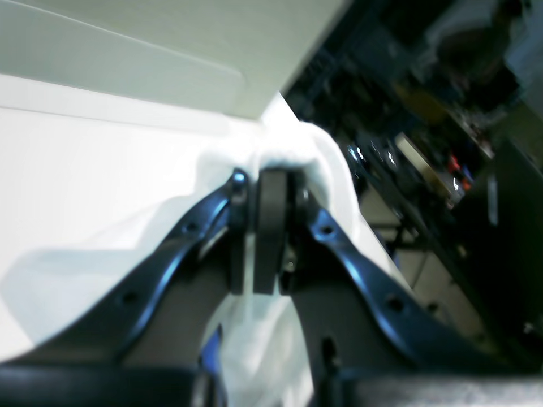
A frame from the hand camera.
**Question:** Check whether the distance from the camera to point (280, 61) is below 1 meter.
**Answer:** yes

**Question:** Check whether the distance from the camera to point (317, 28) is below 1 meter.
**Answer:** yes

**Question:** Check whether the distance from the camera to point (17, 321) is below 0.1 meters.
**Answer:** no

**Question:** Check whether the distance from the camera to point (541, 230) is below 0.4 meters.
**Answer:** no

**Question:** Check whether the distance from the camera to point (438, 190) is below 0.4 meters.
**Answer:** no

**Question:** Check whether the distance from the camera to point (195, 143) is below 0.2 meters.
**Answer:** no

